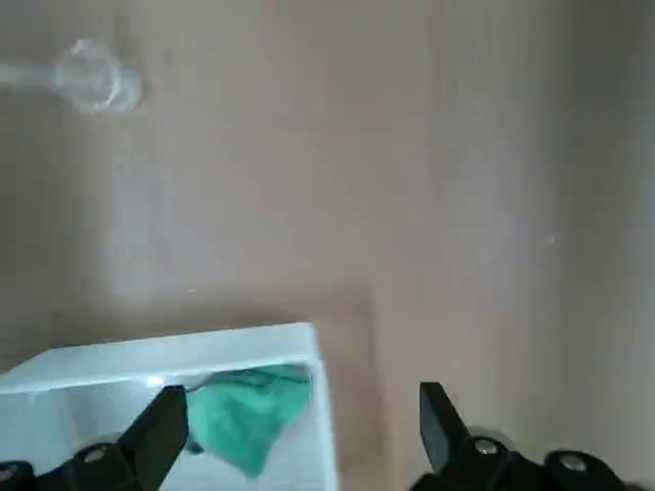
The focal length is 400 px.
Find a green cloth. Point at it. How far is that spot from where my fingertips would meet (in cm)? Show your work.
Where the fingertips would meet: at (307, 385), depth ≈ 15.6 cm
Green cloth: at (242, 409), depth ≈ 40.1 cm
Forward = object depth - fingertip depth = 40.1 - 15.6 = 24.5 cm
Right of the fingertips ≈ -8.0 cm
Down from the fingertips ≈ 11.1 cm
Distance = √(forward² + right² + down²) = √(24.5² + (-8.0)² + 11.1²) = 28.1 cm
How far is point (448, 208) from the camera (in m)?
0.41
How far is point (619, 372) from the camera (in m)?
0.47
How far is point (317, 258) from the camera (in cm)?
42.1
